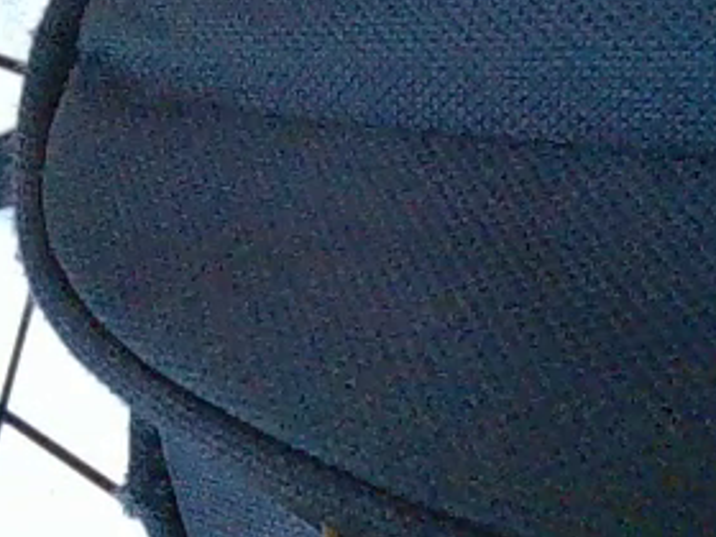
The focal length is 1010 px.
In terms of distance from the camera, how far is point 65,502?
0.932 ft

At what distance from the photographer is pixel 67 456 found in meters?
0.284

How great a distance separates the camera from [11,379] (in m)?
0.299

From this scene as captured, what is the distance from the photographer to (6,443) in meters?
0.299

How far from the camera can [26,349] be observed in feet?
0.973
